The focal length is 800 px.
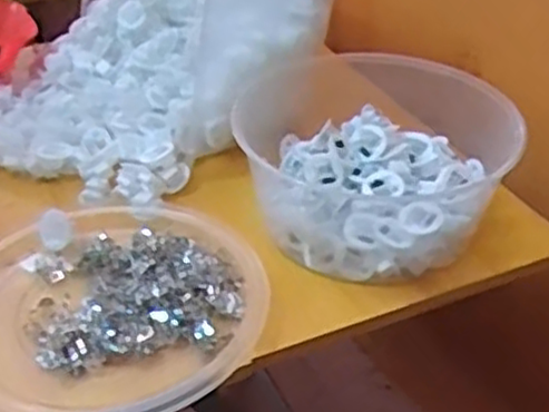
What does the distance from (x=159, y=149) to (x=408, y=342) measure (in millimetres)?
574

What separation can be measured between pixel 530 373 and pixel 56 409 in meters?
0.813

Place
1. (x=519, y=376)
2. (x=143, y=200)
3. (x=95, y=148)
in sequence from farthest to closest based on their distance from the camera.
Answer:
(x=519, y=376) → (x=95, y=148) → (x=143, y=200)

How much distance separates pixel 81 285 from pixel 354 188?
23.5cm

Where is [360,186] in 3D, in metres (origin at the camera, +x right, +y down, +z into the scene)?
(0.072, -0.016, 0.668)

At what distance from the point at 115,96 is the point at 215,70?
14.6 centimetres

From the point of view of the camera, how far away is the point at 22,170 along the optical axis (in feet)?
2.516

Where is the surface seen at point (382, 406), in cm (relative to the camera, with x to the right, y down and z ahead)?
(16.2, 30.1, 119.6)

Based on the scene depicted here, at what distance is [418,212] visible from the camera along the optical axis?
61.0 centimetres

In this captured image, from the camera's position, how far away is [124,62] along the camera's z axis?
0.871m

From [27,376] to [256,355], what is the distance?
0.159 m

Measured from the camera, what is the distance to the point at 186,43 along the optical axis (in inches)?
33.02

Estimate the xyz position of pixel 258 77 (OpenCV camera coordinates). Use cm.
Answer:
(-1.4, -11.7, 72.7)

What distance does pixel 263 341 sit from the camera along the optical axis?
57.0 cm

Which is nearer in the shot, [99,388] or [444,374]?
[99,388]

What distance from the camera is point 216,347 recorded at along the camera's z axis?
0.564 m

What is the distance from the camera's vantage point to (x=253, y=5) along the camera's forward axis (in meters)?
0.754

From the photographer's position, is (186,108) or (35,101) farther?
(35,101)

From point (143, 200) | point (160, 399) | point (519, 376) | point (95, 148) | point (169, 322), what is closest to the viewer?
point (160, 399)

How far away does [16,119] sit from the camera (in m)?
0.817

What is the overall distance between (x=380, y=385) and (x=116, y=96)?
0.611 meters

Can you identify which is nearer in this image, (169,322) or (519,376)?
(169,322)

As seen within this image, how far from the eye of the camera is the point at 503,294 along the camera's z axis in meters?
1.123
